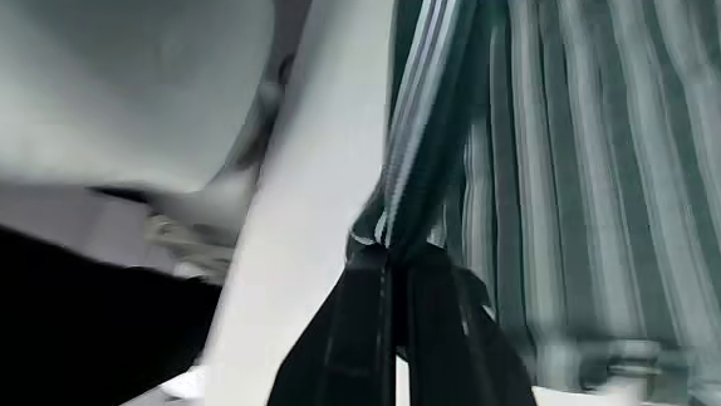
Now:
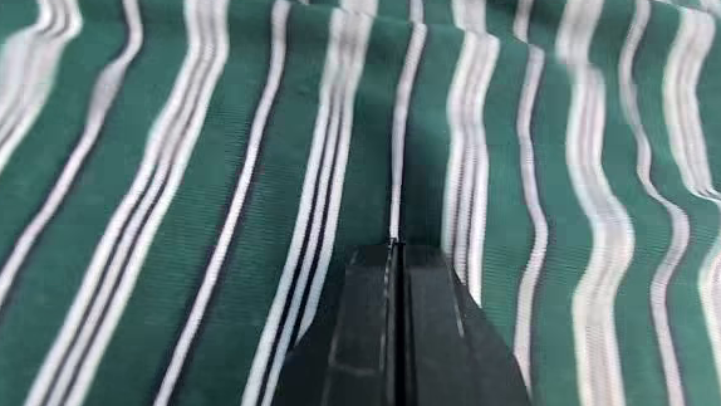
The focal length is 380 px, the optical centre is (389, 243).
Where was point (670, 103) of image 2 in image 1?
out of view
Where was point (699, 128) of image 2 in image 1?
out of view
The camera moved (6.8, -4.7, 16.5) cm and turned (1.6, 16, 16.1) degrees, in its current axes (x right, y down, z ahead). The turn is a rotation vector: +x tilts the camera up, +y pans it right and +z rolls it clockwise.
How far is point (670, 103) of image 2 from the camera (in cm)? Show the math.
Match in image 1: out of view, so can't triangulate
Depth ~ 12.9 cm
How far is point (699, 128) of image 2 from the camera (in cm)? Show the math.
Match in image 1: out of view, so can't triangulate
Depth ~ 12.6 cm
